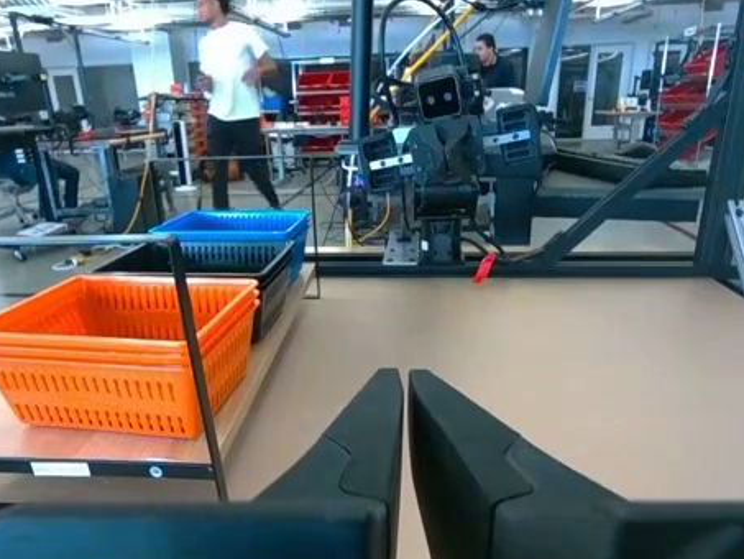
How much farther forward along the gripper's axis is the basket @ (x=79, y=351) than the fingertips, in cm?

17.5 cm

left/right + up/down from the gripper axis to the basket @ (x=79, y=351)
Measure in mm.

left by 168 mm / down by 76 mm

